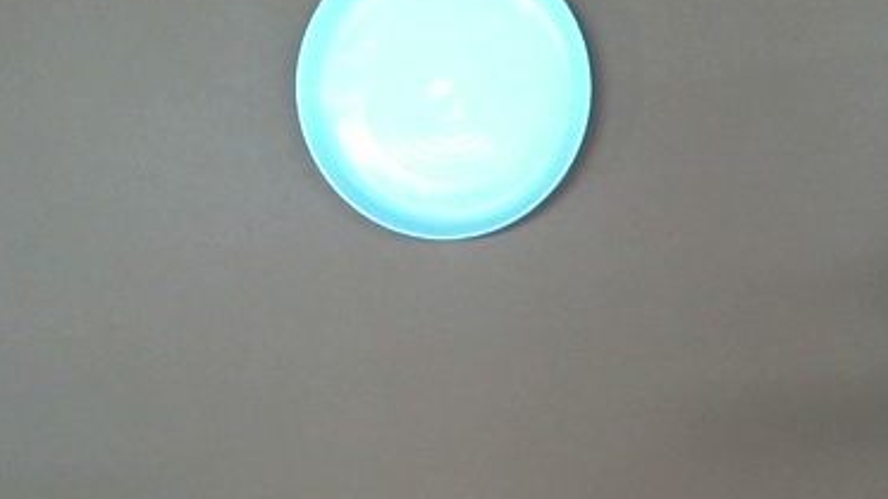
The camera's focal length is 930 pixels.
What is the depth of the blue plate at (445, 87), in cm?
58.5
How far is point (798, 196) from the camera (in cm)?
59.0
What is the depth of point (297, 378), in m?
0.623
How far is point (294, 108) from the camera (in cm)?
60.0
